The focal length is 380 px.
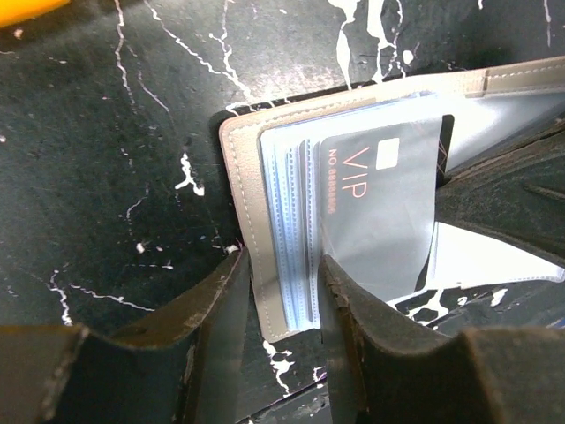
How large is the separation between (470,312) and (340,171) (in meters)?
0.144

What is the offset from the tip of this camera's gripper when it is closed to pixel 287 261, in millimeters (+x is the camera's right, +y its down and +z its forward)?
(3, 1, 7)

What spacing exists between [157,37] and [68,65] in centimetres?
2.6

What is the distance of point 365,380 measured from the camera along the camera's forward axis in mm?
58

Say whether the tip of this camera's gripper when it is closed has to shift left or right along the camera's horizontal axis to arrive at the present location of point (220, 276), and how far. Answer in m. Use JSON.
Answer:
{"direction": "left", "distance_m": 0.019}

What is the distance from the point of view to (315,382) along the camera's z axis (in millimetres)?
203

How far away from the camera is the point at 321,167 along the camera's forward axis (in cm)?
13.9

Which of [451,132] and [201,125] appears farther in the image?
[451,132]

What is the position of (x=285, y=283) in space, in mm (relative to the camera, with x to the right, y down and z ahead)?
(1, 30, 162)

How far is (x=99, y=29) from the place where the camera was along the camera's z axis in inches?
4.20

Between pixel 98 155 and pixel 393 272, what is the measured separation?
0.128 m

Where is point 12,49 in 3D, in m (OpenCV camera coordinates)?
(-0.072, -0.043, 0.102)

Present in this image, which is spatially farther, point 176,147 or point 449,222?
point 449,222

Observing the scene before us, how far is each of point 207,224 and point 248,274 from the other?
24mm

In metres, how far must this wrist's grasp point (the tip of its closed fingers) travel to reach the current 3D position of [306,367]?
0.076

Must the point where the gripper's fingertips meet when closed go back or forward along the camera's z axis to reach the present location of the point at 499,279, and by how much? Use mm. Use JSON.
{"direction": "forward", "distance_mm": 53}

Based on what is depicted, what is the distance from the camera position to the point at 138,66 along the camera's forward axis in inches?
4.47

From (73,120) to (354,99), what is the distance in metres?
0.093

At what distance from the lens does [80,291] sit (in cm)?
13.7

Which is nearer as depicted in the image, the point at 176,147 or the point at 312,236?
the point at 176,147

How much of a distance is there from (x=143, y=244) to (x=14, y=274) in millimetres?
42

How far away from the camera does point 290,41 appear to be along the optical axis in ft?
0.411

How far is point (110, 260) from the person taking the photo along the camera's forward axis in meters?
0.135

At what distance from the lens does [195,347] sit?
67 mm

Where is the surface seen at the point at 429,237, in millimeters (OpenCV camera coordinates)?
(65, 11, 167)
